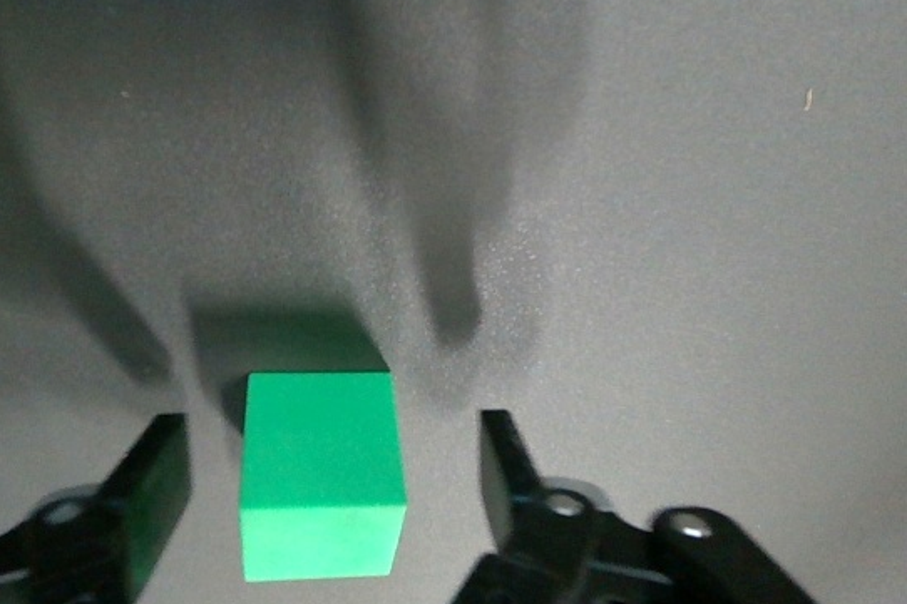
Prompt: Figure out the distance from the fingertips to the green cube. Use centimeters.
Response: around 2.9 centimetres

